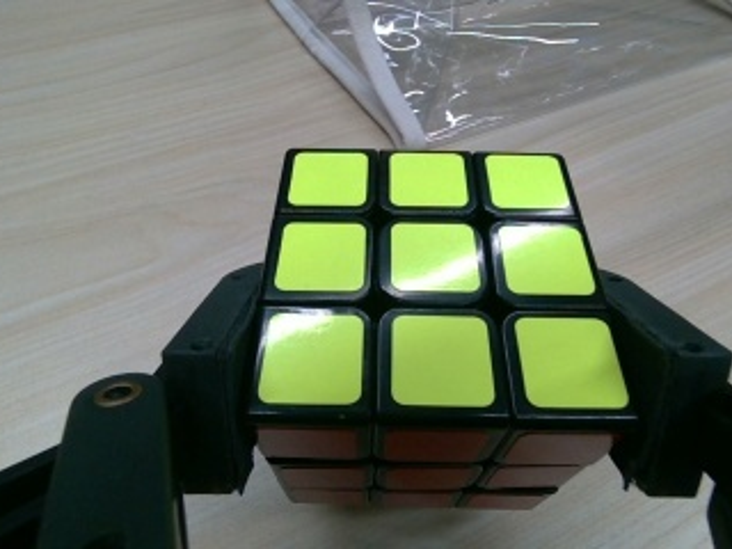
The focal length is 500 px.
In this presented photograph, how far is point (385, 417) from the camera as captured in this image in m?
0.063

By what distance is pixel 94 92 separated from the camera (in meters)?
0.242

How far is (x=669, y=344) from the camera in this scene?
6.1 cm

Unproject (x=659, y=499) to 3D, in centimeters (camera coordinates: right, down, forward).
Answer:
(8.0, 6.1, 13.2)

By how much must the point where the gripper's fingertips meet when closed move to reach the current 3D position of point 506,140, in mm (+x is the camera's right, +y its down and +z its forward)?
(51, -68, 109)

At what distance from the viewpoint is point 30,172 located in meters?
0.208

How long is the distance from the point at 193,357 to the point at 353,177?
1.69 inches

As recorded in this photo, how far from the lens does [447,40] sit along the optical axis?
0.273 meters

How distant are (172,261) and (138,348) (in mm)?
35

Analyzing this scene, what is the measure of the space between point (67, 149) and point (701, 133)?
0.286 meters

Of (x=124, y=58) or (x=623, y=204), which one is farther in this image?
(x=124, y=58)

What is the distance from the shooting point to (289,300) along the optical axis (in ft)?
0.242

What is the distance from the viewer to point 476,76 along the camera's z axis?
25.2cm

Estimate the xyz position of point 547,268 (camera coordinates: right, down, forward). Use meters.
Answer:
(0.028, -0.001, 0.077)

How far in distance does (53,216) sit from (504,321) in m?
0.189

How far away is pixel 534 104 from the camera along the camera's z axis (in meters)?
0.239

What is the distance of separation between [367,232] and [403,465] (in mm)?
37

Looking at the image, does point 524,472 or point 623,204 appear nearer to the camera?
point 524,472

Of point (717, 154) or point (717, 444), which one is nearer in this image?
point (717, 444)

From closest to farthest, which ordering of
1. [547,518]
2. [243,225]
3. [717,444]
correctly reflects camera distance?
[717,444] → [547,518] → [243,225]

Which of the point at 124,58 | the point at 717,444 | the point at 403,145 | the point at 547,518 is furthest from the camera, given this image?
the point at 124,58

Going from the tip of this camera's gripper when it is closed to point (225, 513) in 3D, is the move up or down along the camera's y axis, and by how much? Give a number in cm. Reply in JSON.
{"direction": "down", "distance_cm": 5.6}

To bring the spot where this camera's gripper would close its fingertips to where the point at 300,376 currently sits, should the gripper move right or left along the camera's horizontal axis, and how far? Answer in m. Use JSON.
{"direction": "left", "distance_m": 0.021}

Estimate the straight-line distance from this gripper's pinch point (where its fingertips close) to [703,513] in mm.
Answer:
97

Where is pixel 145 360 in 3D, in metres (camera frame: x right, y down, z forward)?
(-0.069, 0.027, 0.157)

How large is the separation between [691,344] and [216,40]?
281 millimetres

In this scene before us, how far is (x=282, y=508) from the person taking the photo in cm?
13.2
